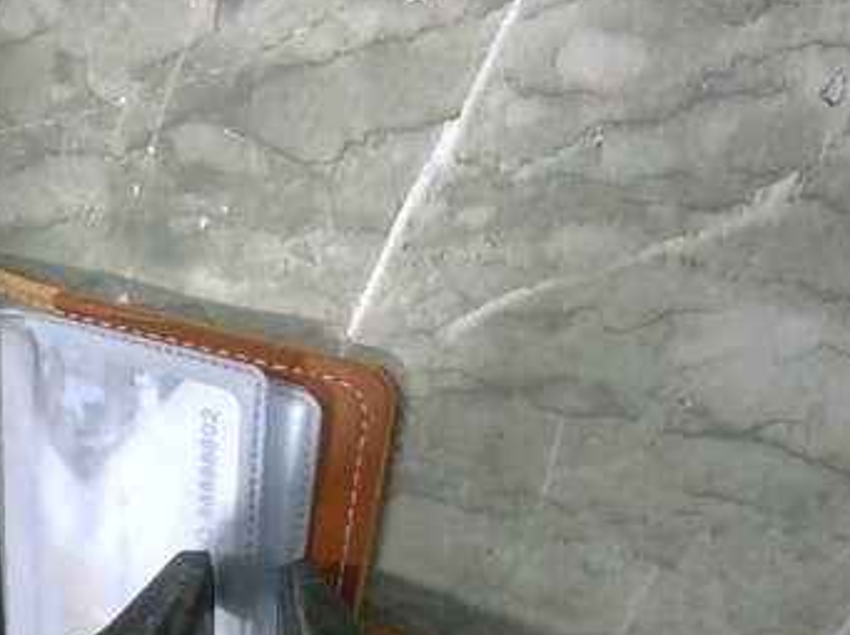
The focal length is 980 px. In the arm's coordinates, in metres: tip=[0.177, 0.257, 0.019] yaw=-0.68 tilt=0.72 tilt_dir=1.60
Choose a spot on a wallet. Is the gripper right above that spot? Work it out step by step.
Wallet: at (277, 427)
Where the gripper would land: (266, 566)
Error right in the picture ≈ 0.002 m
Error up in the picture ≈ 0.022 m
Picture right, in the arm's axes = (cos(yaw), sin(yaw)) = (cos(-0.68), sin(-0.68)) = (0.778, -0.629)
Picture up, in the arm's axes = (-sin(yaw), cos(yaw)) = (0.629, 0.778)
Move = error right * picture right + error up * picture up = 0.002 * (0.778, -0.629) + 0.022 * (0.629, 0.778) = (0.015, 0.016) m
New position = tip + move = (0.177, 0.257) + (0.015, 0.016) = (0.192, 0.273) m
Distance to move = sqrt(0.015^2 + 0.016^2) = 0.022 m
Lined up (within 0.02 m)? 0.022 >= 0.02, so no
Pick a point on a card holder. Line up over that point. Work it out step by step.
Card holder: at (340, 429)
Where the gripper would land: (266, 566)
Error right in the picture ≈ 0.009 m
Error up in the picture ≈ 0.022 m
Picture right, in the arm's axes = (cos(yaw), sin(yaw)) = (cos(-0.68), sin(-0.68)) = (0.778, -0.629)
Picture up, in the arm's axes = (-sin(yaw), cos(yaw)) = (0.629, 0.778)
Move = error right * picture right + error up * picture up = 0.009 * (0.778, -0.629) + 0.022 * (0.629, 0.778) = (0.021, 0.011) m
New position = tip + move = (0.177, 0.257) + (0.021, 0.011) = (0.198, 0.268) m
Distance to move = sqrt(0.021^2 + 0.011^2) = 0.024 m
Lined up to begin with (within 0.02 m)? 0.024 >= 0.02, so no
